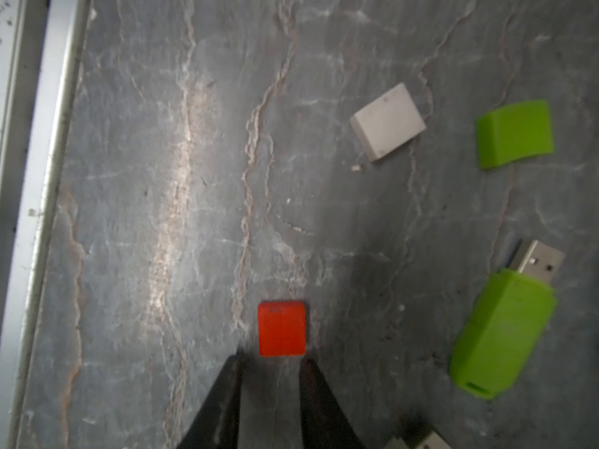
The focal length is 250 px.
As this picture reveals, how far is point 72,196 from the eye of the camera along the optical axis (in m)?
0.083

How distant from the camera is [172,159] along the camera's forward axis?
85 millimetres

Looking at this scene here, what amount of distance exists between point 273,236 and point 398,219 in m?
0.046

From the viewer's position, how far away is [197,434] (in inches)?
2.47

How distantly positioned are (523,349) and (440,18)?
10.9 cm

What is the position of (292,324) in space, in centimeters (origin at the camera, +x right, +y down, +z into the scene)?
(-0.3, 3.3, 9.0)

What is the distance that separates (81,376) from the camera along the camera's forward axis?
0.091 meters

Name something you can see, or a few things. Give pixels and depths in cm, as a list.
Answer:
- red cap (280, 327): 8.9 cm
- worktop (146, 163): 8.4 cm
- green drive (502, 331): 9.5 cm

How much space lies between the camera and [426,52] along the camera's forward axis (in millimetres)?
90

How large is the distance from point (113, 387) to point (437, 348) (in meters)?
0.128

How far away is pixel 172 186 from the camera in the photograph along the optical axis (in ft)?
0.283

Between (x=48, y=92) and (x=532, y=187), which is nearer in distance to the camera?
(x=48, y=92)

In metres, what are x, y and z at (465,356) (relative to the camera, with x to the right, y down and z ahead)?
(0.059, 0.044, 0.098)

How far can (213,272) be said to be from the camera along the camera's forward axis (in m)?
0.091

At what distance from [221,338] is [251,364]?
0.015m

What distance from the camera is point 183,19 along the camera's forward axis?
0.081 metres
